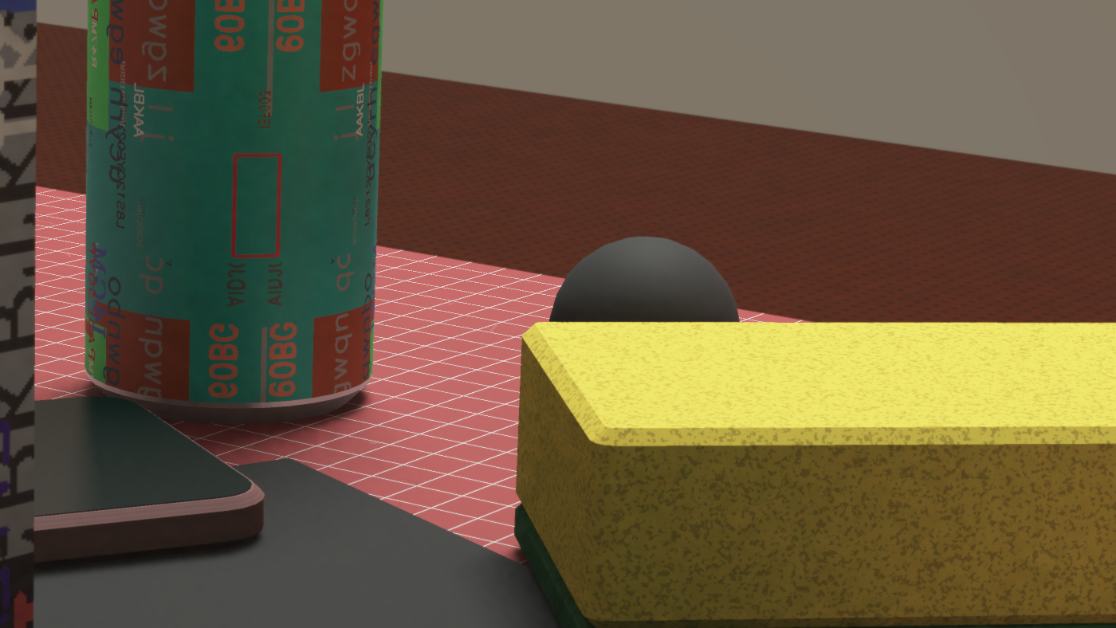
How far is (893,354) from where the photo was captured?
50.1 cm

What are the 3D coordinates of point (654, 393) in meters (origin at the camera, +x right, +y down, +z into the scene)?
(0.014, 0.011, 0.471)

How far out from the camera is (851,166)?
5.07 m

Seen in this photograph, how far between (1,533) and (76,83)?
17.318ft

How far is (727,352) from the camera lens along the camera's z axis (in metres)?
0.50

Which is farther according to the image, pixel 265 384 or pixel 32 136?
pixel 265 384

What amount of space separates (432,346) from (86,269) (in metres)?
0.08

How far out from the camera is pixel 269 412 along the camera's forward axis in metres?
0.58

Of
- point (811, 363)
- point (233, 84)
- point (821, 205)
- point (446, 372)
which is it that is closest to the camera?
point (811, 363)

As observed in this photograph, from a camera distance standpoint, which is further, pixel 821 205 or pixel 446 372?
pixel 821 205

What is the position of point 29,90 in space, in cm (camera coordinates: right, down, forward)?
(-5.3, -2.3, 32.9)

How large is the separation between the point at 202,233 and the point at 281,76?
0.03m

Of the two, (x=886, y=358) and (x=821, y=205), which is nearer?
(x=886, y=358)

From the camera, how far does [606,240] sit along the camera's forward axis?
4.44 meters

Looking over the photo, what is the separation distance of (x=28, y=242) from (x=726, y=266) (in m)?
3.98

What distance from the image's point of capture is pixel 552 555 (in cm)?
48.2

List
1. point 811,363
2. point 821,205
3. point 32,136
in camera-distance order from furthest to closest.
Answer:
point 821,205, point 811,363, point 32,136

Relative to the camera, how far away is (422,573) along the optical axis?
50.0 cm

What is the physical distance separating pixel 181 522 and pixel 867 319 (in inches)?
140.11

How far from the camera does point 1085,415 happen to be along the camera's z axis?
46.9 centimetres

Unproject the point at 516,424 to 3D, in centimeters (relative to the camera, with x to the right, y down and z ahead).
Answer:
(-0.7, 2.0, 59.4)

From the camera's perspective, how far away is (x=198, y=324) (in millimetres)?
578

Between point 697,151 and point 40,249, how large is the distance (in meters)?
4.44
